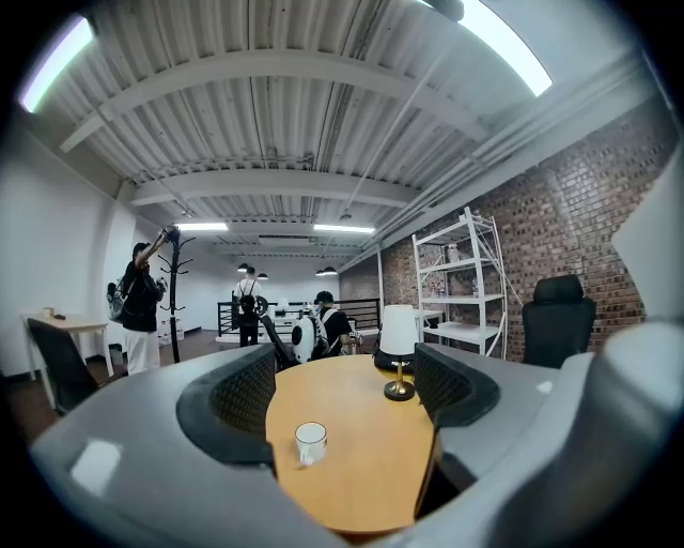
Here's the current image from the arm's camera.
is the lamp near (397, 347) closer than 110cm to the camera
yes
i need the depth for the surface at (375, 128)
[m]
1.426m
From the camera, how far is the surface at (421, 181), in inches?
90.7in
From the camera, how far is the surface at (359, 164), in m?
1.997m
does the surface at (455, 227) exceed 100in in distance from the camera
no
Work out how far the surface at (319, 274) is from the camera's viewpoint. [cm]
496.9cm
